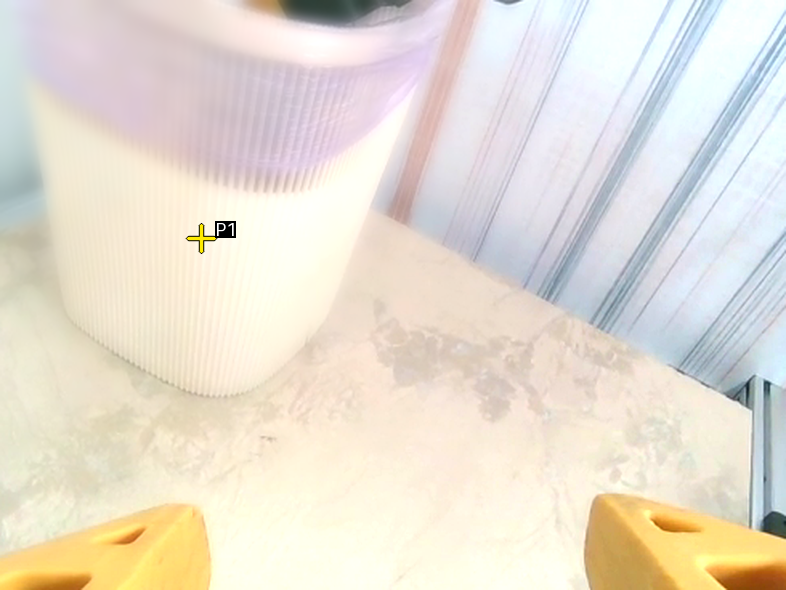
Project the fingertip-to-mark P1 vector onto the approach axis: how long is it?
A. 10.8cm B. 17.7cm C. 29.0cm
C
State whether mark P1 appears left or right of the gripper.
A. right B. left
B
